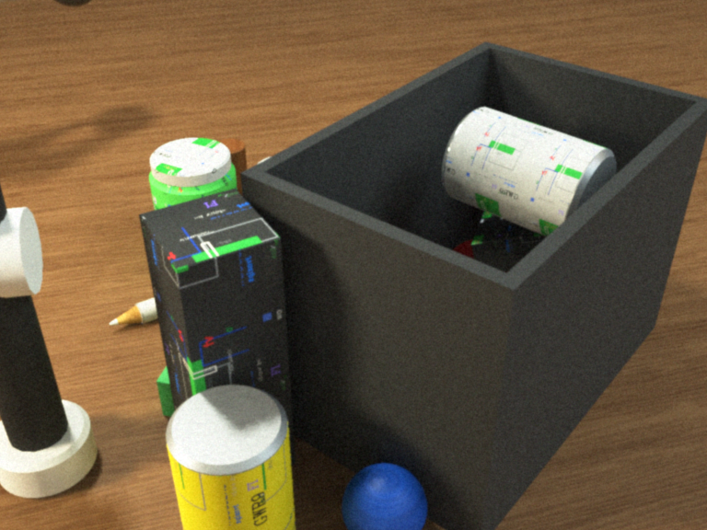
how far away is the can at pixel 232,467 from the camera in this shot
A rough figure will do.
474 millimetres.
If I'm looking through this camera, how far away is pixel 263,171? A rough figure will do.
531 millimetres.
How far does the box at pixel 219,297 sit from pixel 76,40? A rough figure will do.
1001 millimetres.
I need to know which is nearer the camera, pixel 690,108 or pixel 407,504.
Pixel 407,504.
Roughly how far is pixel 690,108 from the can at pixel 232,467 in the actual scene? A rough figure will do.
415 millimetres.
How far is the box at pixel 219,297 from where the picture was taken? A rough figure will do.
498 millimetres.
does pixel 315,223 sit closer to the lens than pixel 567,455 does
Yes.
How far is the ball at pixel 384,505 from where the picture was taken? A rough figure will do.
522 millimetres.
